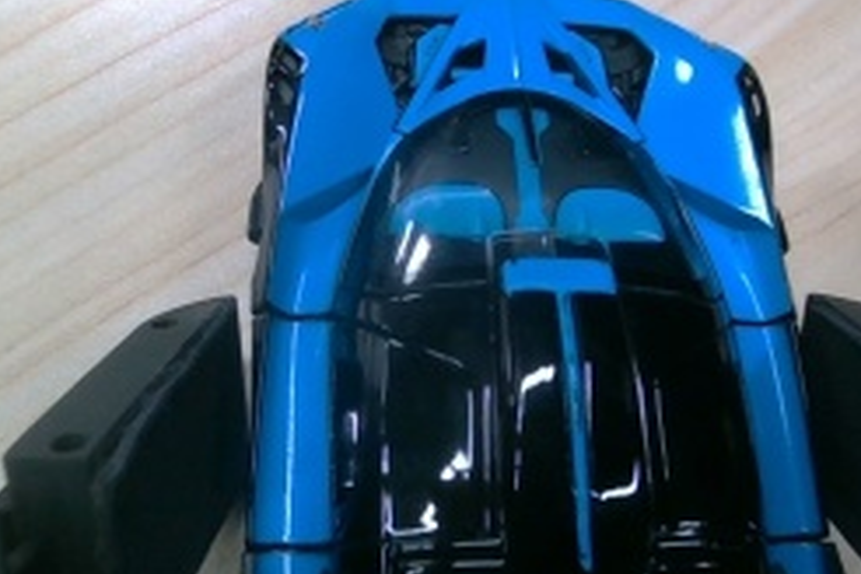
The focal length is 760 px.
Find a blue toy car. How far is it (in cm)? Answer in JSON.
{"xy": [540, 547], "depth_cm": 6.6}
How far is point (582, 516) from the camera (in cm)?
6.7
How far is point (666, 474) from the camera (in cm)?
6.9
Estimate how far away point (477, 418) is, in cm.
6.9
